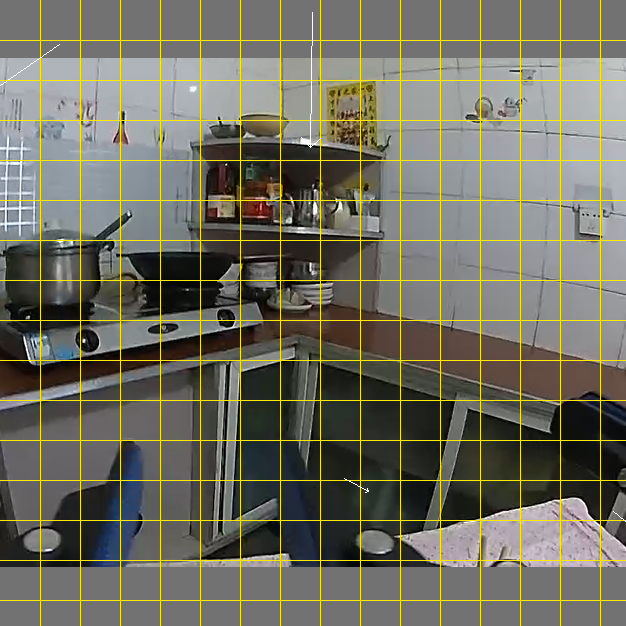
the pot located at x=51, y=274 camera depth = 94 cm
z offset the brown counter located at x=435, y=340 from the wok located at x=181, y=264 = 23 cm
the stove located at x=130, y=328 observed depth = 101 cm
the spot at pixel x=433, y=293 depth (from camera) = 174 cm
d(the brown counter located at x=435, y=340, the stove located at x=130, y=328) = 94 cm
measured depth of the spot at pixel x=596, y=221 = 134 cm
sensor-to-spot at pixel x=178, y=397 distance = 115 cm
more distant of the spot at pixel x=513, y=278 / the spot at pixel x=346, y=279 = the spot at pixel x=346, y=279
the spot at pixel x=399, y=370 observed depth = 121 cm
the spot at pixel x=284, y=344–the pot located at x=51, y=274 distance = 68 cm
